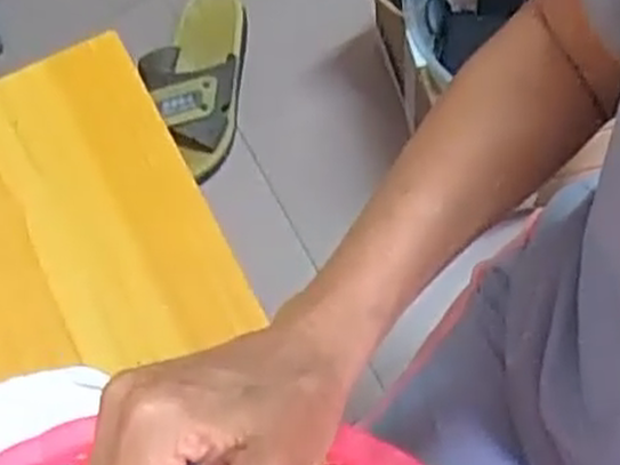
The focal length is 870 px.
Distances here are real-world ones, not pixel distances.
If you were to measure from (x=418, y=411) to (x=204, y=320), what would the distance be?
14.7 centimetres

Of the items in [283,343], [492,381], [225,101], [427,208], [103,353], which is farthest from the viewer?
[225,101]

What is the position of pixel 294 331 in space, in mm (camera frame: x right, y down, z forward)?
(-6, 37, 321)

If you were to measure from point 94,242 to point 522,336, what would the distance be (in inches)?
9.53

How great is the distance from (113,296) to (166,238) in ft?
0.140

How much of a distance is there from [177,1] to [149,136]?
70.2 cm

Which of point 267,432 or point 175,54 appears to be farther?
point 175,54

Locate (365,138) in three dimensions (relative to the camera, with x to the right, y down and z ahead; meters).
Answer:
(0.070, -0.115, 1.083)

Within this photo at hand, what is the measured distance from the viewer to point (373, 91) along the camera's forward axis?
1.096 meters

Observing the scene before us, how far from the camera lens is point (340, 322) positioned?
326mm

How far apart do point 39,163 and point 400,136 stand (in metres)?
0.636

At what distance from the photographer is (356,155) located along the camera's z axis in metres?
1.078

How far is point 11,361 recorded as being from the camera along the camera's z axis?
0.484 meters

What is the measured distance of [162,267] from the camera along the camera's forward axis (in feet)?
1.618

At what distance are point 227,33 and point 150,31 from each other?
0.490ft

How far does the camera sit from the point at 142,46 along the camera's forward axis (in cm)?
120.5

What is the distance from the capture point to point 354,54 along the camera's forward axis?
1.107 meters

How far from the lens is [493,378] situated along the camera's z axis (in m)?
0.541

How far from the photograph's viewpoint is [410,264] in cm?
34.8

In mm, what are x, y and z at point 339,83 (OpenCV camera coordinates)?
(38, -184, 1098)

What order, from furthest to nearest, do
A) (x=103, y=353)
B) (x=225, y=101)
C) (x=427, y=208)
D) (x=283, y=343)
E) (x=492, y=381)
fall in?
(x=225, y=101) > (x=492, y=381) > (x=103, y=353) > (x=427, y=208) > (x=283, y=343)

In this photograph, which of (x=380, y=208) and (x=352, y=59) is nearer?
(x=380, y=208)

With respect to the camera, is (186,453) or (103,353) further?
(103,353)
